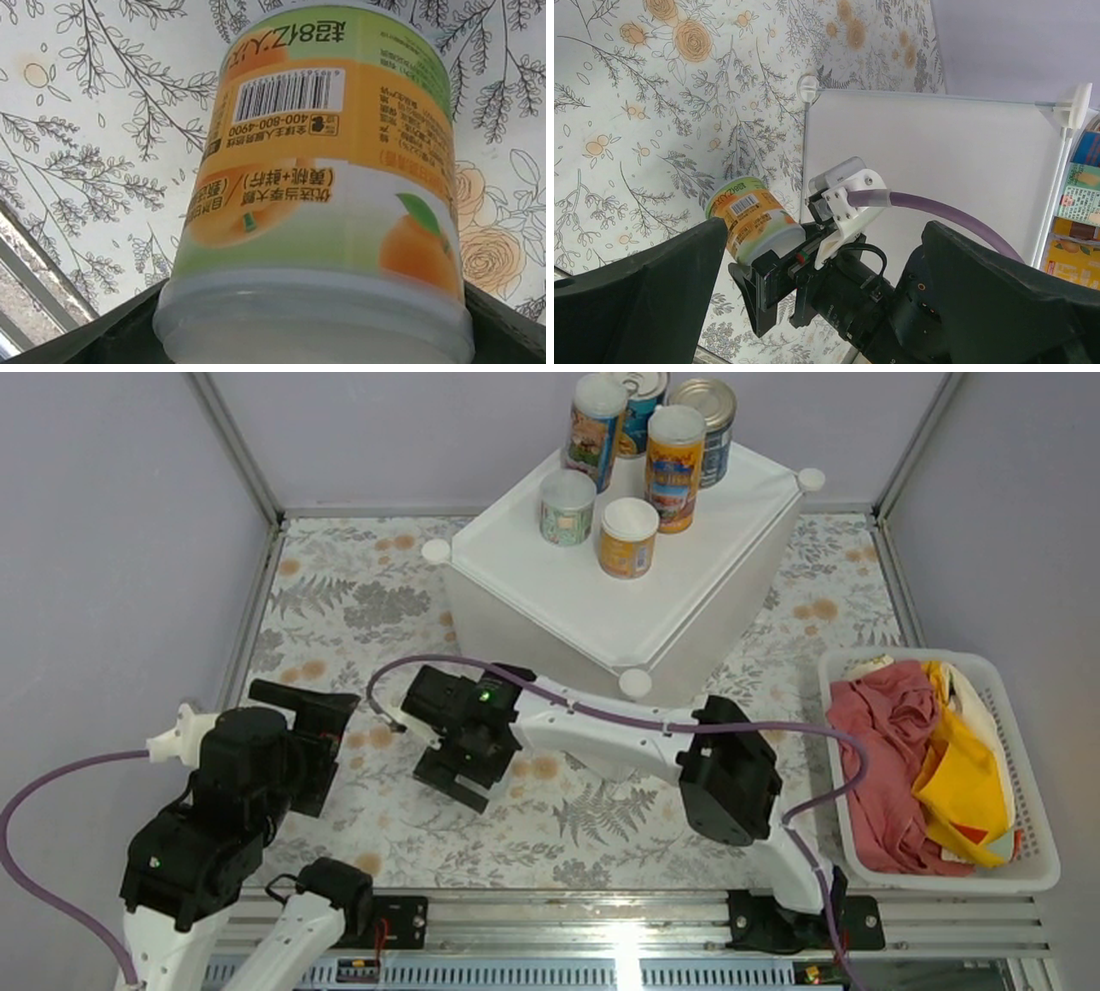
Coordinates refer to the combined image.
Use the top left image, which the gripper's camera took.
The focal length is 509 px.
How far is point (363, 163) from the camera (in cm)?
10.9
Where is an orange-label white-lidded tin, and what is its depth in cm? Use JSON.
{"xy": [323, 197], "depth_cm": 10.3}
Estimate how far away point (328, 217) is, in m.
0.10
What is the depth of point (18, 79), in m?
0.19
